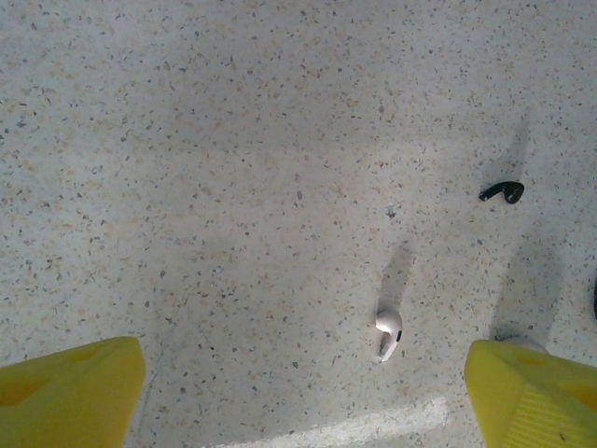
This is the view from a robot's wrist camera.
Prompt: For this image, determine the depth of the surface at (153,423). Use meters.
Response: 0.203 meters

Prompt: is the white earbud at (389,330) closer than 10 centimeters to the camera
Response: no

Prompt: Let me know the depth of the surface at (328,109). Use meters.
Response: 0.243 meters

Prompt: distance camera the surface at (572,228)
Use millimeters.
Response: 281 millimeters

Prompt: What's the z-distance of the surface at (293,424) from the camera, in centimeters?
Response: 22.0 centimeters

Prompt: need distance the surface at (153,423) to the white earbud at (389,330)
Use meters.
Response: 0.148 meters

